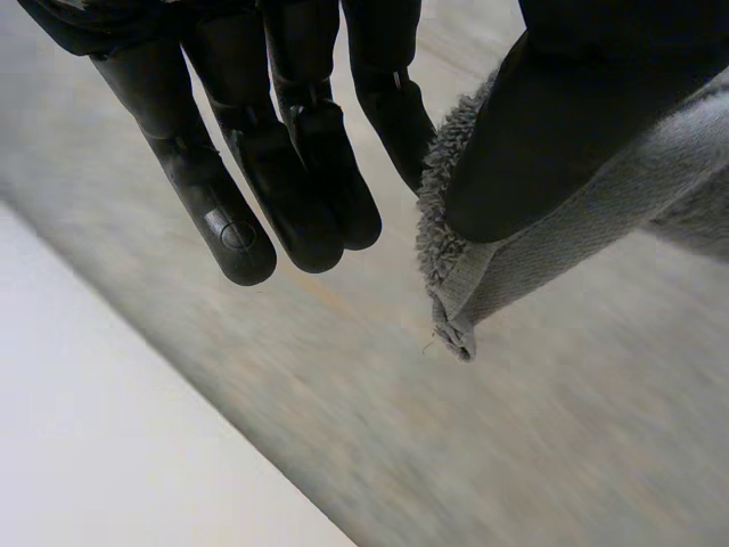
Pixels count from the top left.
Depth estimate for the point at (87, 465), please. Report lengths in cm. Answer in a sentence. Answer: The z-distance from the camera to the point at (87, 465) is 48.3 centimeters.
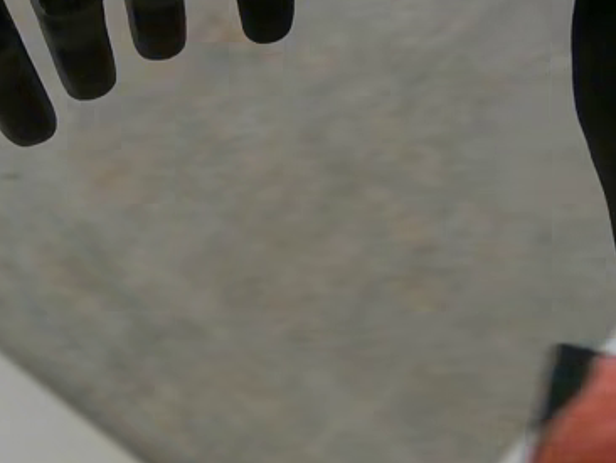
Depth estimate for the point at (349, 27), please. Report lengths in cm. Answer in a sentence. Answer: The z-distance from the camera to the point at (349, 27) is 53.4 centimeters.
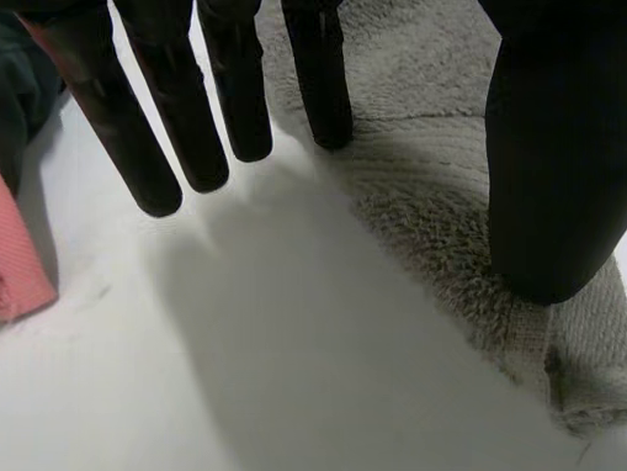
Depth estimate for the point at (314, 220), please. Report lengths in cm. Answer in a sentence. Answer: The z-distance from the camera to the point at (314, 220) is 15.5 centimeters.
